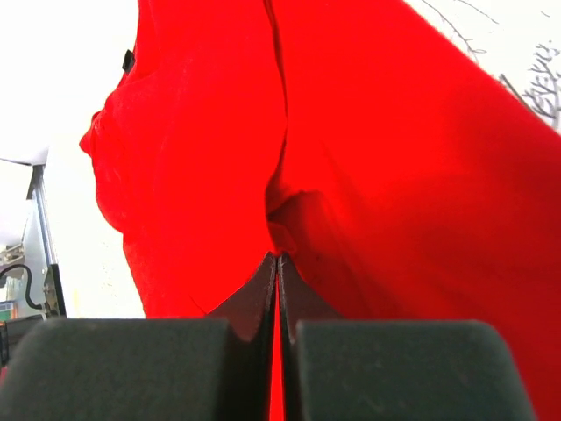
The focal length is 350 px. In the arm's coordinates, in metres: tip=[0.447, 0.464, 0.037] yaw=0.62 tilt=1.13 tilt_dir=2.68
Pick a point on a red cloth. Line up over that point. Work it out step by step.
Red cloth: pixel (412, 203)
Going straight down, the gripper lands at: (286, 258)
Error right in the picture ≈ 0.058 m
Error up in the picture ≈ 0.020 m
Picture right, in the arm's axes = (cos(yaw), sin(yaw)) = (cos(0.62), sin(0.62)) = (0.814, 0.581)
Picture up, in the arm's axes = (-sin(yaw), cos(yaw)) = (-0.581, 0.814)
Move = error right × picture right + error up × picture up = 0.058 × (0.814, 0.581) + 0.020 × (-0.581, 0.814) = (0.036, 0.050) m
Goal = tip + move = (0.447, 0.464) + (0.036, 0.050) = (0.483, 0.514) m
Distance to move = √(0.036² + 0.050²) = 0.062 m
Lined up to begin with (within 0.02 m)? 0.062 ≥ 0.02, so no
